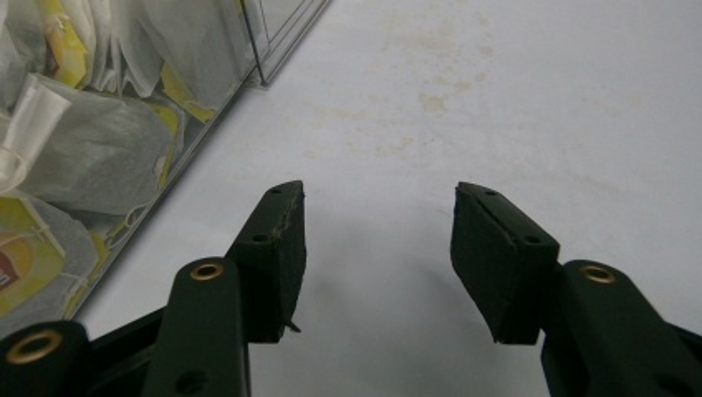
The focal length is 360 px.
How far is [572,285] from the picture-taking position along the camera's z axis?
0.064 m

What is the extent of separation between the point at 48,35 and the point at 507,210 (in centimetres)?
12.9

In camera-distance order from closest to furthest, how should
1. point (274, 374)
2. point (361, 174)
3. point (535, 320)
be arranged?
point (535, 320) → point (274, 374) → point (361, 174)

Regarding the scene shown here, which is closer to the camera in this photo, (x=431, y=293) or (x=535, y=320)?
(x=535, y=320)

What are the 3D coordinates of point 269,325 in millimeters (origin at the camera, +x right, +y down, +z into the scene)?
(-17, 26, 74)

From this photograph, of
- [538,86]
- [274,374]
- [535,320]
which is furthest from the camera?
[538,86]

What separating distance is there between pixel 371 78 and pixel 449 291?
0.107 m

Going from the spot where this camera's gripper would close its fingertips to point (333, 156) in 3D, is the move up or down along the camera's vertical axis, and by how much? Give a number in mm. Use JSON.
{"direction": "up", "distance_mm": 24}

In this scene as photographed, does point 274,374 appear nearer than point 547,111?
Yes

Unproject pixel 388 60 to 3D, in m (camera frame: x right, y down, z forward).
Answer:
(0.019, -0.069, 0.180)

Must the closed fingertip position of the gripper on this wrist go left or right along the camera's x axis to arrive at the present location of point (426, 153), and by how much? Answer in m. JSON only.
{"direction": "right", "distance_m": 0.022}

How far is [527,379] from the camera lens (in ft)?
0.328

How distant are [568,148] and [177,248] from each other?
0.151 m

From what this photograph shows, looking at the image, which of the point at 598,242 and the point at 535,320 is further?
the point at 598,242

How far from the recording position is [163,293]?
0.099 m

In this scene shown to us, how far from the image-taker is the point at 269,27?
0.196 metres

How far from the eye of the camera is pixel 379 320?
0.111 m

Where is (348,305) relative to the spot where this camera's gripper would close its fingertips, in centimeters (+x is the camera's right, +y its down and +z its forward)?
(-0.9, 2.7, 0.1)

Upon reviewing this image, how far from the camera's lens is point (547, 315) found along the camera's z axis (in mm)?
69

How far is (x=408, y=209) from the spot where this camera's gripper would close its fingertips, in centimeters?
2.4

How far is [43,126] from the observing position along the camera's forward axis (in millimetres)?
88

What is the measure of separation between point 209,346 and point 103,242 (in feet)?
0.284

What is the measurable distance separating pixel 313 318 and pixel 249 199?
4.6 centimetres

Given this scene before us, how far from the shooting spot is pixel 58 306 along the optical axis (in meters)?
0.103

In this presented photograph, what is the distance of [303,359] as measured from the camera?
0.346 ft

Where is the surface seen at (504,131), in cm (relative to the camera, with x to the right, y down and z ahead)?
(6.5, -2.8, 15.2)

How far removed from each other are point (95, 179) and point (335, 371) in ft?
0.299
